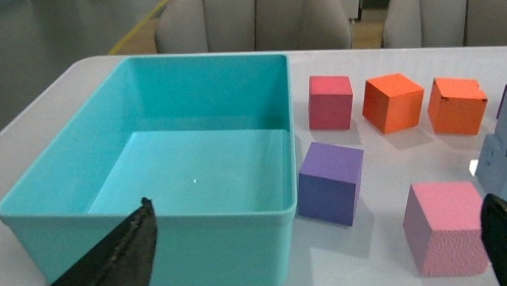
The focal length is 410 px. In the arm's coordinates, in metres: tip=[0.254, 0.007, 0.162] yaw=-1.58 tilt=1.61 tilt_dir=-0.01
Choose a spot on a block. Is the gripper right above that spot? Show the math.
Block: pixel (444, 209)
Spot straight below the gripper: below the picture
Offset right in the picture ≈ 0.149 m
Offset up in the picture ≈ 0.197 m
Picture right, in the arm's axes = (cos(yaw), sin(yaw)) = (cos(-1.58), sin(-1.58)) = (-0.009, -1.000)
Picture up, in the arm's axes = (-sin(yaw), cos(yaw)) = (1.000, -0.009)
Move = offset right × picture right + offset up × picture up = 0.149 × (-0.009, -1.000) + 0.197 × (1.000, -0.009) = (0.196, -0.151) m
New position = tip + move = (0.254, 0.007) + (0.196, -0.151) = (0.450, -0.144) m
Distance to move = √(0.196² + (-0.151)²) = 0.247 m
Lined up (within 0.02 m)? 0.247 ≥ 0.02, so no
